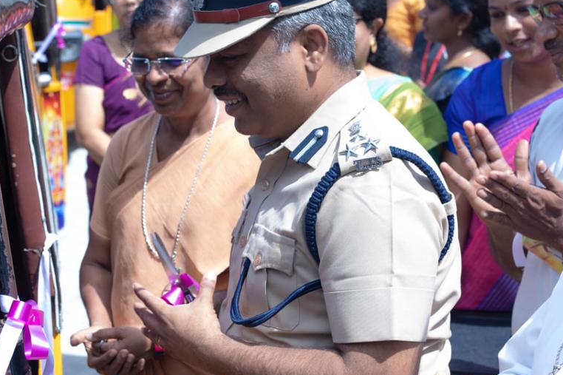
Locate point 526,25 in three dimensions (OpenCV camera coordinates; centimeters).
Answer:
(87, -58, 344)

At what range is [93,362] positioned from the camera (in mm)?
2558

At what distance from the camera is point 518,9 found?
3.57 m

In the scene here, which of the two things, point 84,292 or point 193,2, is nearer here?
point 193,2

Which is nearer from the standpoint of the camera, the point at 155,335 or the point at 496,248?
the point at 155,335

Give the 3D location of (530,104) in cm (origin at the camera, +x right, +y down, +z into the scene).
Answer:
(82, -27, 319)

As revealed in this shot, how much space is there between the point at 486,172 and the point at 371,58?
5.38ft

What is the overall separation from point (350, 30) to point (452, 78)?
229 centimetres

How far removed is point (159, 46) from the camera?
262 cm

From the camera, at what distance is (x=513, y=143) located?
10.2 feet

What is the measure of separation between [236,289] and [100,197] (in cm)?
96

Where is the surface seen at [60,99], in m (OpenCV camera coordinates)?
(-1.79, -0.72, 7.68)

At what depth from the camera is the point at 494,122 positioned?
3.28 meters

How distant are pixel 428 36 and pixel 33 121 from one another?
237 cm

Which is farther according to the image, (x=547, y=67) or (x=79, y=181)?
(x=79, y=181)

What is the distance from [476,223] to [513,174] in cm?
87

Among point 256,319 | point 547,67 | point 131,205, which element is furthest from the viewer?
point 547,67

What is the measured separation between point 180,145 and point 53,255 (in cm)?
67

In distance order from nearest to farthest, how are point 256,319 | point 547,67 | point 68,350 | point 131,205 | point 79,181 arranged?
point 256,319 < point 131,205 < point 547,67 < point 68,350 < point 79,181

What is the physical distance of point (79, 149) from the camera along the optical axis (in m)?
10.7

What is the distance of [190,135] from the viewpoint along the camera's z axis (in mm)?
2735

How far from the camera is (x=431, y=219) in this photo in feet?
5.86

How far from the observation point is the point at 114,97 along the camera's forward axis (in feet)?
15.2
